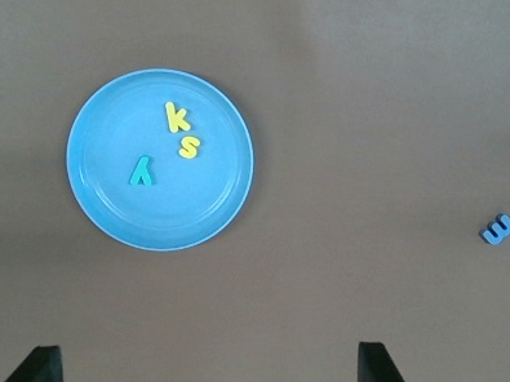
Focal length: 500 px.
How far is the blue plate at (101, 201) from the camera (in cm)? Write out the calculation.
Real span ≈ 19.9 cm
Edge pixels: (66, 160), (253, 160)
Span in the image = 253 - 66 = 187 px
Distance = focal length * real span / span in the image = 500 * 19.9 / 187 = 53.2 cm
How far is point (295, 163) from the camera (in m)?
0.57
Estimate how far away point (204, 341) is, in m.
0.60
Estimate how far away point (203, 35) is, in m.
0.54
